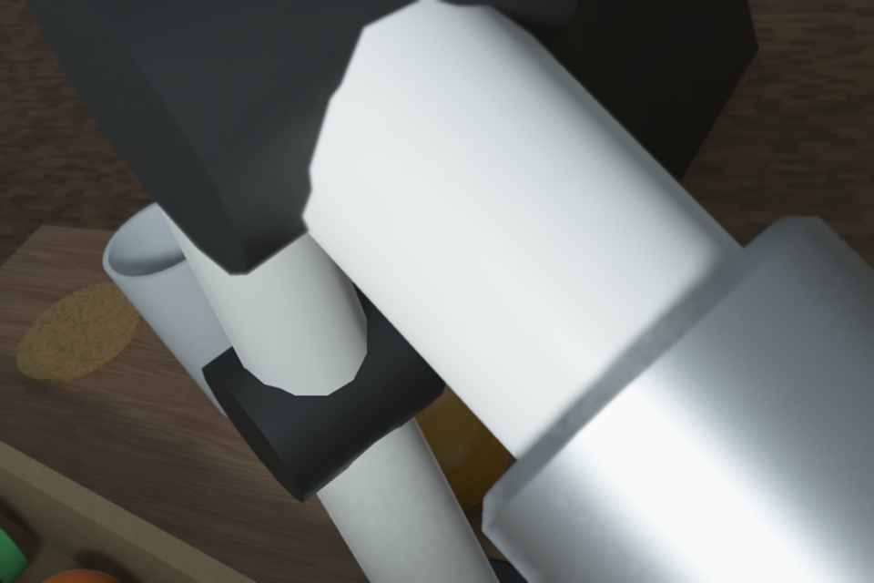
Query: The spot at (449, 580) is how far from the coaster located at (78, 334) (inches)?
Result: approximately 16.8 inches
Query: The spot at (794, 370) is how far from the spot at (666, 289) (inches)?
Result: approximately 0.8 inches
Query: The spot at (166, 18) is how far from the spot at (679, 293) (inches)?
Result: approximately 2.8 inches
Query: The spot at (572, 267) is how far from the spot at (838, 347) (inches)?
Result: approximately 1.3 inches
Query: What's the camera depth reading for the coaster located at (78, 334) (inches)?
Result: approximately 33.5 inches
Query: is the camera less than 3.6 inches away from the spot at (572, 267)
Result: nope
Query: Looking at this photo, what's the depth of the spot at (166, 18) (inches)?
Result: approximately 6.7 inches
Query: Let me know the depth of the spot at (679, 293). Answer in inches.
Result: approximately 6.8 inches
